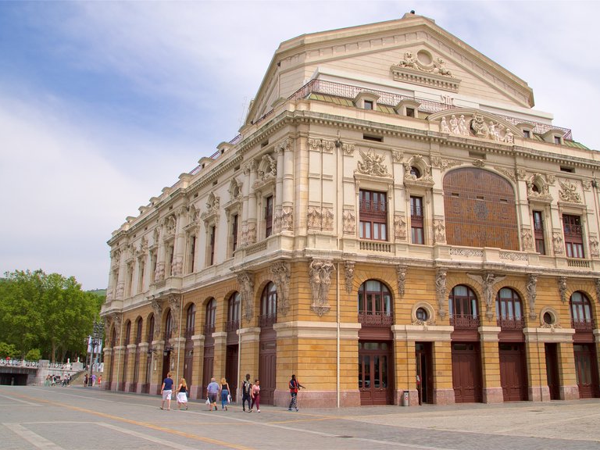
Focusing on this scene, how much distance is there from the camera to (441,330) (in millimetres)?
34030

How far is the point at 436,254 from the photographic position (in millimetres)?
34878

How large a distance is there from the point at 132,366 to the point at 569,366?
1581 inches

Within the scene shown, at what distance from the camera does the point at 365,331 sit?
32875 mm

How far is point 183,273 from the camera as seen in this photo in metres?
47.5

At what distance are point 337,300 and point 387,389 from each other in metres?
6.06

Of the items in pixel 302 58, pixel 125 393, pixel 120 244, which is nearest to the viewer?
pixel 302 58

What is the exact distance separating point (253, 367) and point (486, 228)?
17.3m

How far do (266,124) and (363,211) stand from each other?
821cm

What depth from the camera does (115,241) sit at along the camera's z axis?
222 ft

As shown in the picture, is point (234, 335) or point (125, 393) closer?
point (234, 335)

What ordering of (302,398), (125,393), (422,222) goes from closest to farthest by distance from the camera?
(302,398) < (422,222) < (125,393)

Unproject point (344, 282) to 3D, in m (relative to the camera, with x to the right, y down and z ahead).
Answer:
(2.51, 3.26, 32.68)

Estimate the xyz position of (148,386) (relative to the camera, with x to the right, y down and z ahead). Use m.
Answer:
(-13.55, 14.48, 52.38)

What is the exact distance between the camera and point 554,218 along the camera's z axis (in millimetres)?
39592

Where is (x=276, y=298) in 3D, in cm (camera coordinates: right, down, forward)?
(-133, 428, 3355)

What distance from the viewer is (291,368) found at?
1227 inches

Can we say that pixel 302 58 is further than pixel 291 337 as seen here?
Yes

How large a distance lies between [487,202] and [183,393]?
2253cm

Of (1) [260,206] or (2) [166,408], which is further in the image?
(1) [260,206]

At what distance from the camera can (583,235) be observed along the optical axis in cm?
4046

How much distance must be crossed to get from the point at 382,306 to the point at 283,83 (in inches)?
772

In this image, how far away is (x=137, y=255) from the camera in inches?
2344
